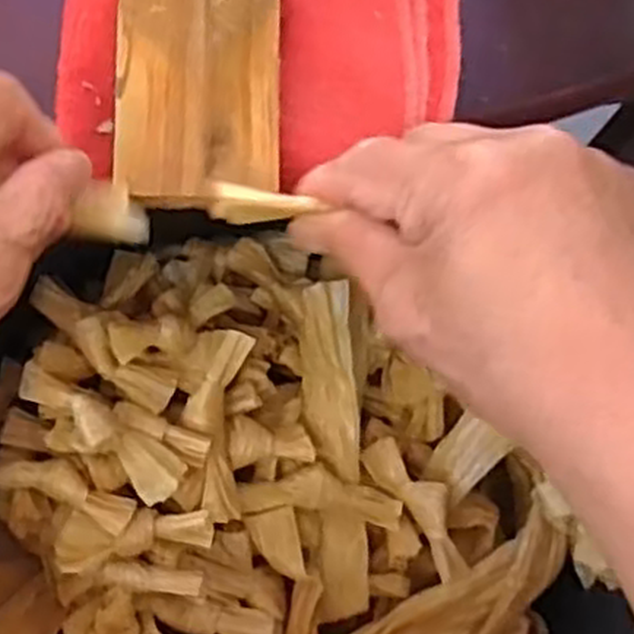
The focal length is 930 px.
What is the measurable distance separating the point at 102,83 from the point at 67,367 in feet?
0.423

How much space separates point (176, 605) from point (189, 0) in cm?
26.5

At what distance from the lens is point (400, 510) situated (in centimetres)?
45.2

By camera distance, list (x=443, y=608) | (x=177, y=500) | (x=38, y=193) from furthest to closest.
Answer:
(x=443, y=608)
(x=177, y=500)
(x=38, y=193)

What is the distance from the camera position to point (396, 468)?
458 millimetres

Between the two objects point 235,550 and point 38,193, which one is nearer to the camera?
point 38,193

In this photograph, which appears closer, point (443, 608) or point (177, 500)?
point (177, 500)

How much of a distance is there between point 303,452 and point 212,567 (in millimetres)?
72

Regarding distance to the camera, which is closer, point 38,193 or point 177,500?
point 38,193

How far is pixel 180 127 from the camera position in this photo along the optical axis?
338 millimetres

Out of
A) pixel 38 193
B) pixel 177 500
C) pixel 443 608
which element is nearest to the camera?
pixel 38 193

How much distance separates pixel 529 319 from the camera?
0.805 feet

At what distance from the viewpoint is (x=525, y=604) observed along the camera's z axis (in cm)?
45.5

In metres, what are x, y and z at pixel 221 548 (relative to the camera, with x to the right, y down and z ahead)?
(-0.047, 0.112, 0.440)

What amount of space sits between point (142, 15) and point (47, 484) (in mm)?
202

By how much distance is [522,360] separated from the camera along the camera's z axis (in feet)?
0.806

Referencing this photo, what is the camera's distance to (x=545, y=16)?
396 millimetres

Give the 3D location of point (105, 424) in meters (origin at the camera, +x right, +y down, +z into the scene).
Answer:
(-0.090, 0.046, 0.384)

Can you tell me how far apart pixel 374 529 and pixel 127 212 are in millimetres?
230

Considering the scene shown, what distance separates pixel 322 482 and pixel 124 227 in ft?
0.588

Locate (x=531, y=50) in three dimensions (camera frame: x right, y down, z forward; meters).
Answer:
(0.084, -0.107, 0.394)

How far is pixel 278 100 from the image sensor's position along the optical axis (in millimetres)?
345

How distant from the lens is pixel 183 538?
0.407 metres
